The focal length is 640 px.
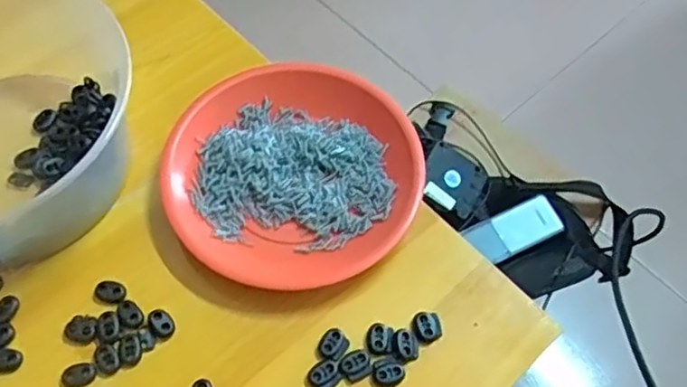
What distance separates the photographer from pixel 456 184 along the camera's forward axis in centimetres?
78.2

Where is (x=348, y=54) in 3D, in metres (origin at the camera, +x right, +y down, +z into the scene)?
(0.010, -0.289, 1.340)

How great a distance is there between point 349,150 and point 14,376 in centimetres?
28.6

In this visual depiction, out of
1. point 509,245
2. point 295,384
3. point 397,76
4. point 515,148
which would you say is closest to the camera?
point 295,384

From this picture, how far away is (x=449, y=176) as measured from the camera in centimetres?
78.3

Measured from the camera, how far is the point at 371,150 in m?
0.52

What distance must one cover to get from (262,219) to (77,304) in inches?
5.67

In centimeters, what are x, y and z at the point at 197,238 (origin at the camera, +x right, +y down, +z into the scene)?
(-10.6, 3.3, 47.0)

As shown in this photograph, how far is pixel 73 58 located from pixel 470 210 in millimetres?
470

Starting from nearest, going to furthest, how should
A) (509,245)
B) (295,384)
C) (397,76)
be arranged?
1. (295,384)
2. (509,245)
3. (397,76)

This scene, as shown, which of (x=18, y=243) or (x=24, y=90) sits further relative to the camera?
(x=24, y=90)

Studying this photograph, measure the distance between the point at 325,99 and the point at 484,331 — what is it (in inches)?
8.76

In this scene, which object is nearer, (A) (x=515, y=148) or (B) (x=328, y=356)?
(B) (x=328, y=356)

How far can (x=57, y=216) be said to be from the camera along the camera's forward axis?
461mm

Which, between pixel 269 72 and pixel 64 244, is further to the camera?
pixel 269 72

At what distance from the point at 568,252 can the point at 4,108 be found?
60.8 cm

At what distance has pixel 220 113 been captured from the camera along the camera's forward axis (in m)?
0.52

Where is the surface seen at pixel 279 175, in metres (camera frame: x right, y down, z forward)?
(-0.049, -0.014, 0.498)

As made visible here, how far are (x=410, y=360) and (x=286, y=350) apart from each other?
3.42 inches

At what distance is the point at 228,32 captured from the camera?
0.58 meters

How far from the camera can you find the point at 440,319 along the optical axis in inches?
18.09

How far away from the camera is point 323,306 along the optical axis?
0.46 meters

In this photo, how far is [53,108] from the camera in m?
0.54
